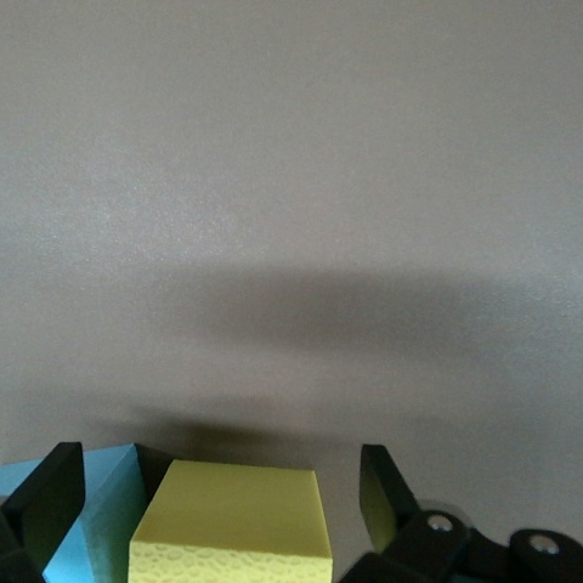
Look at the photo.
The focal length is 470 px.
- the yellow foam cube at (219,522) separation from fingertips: 1.7 cm
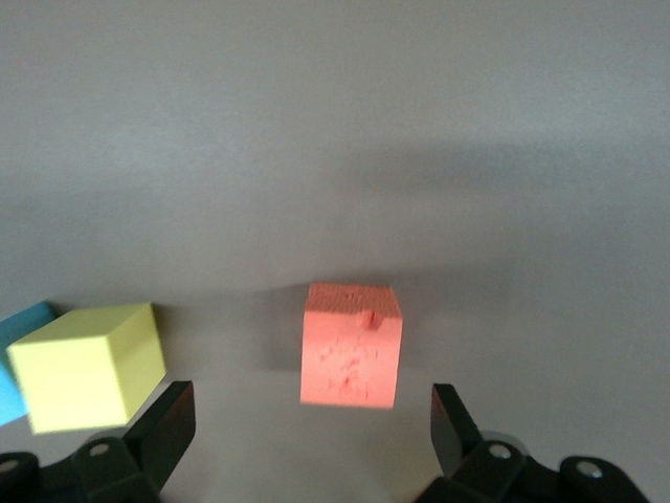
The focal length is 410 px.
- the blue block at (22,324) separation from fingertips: 23.7 cm
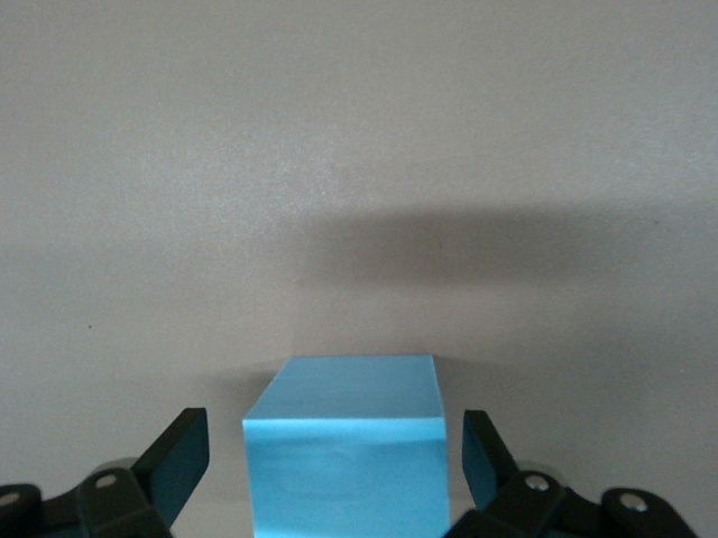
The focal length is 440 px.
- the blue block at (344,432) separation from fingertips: 4.8 cm
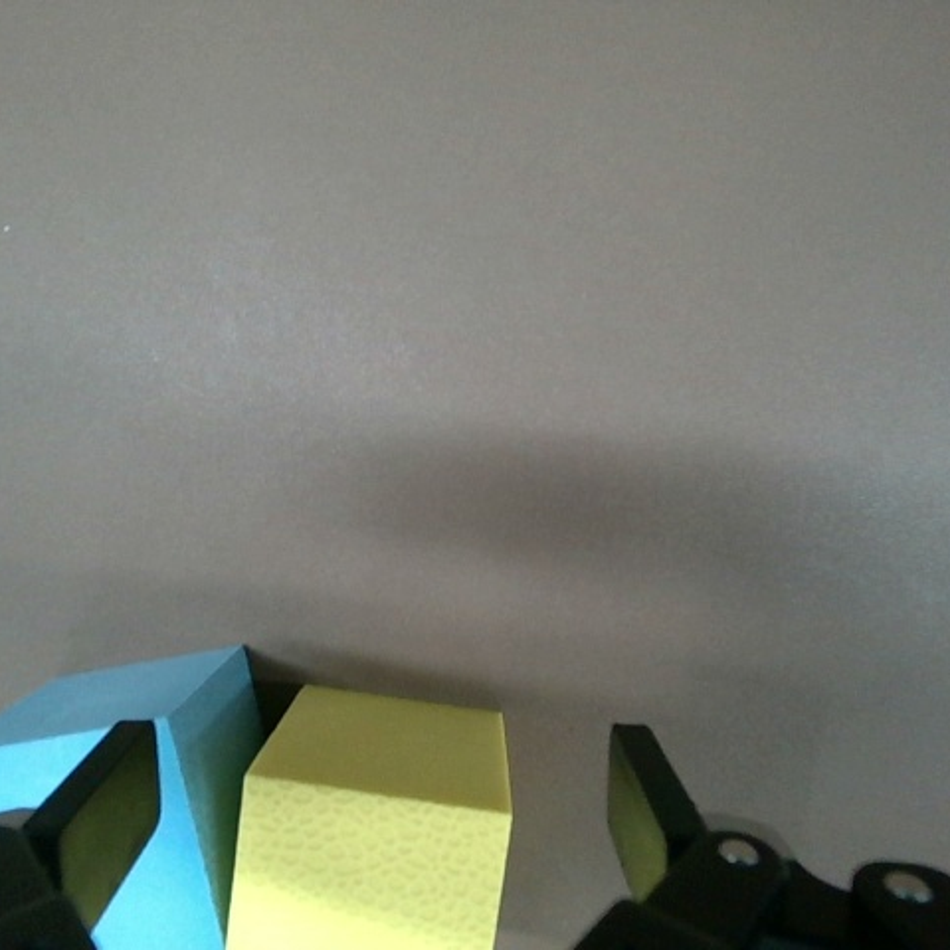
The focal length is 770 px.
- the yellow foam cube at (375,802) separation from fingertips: 1.0 cm
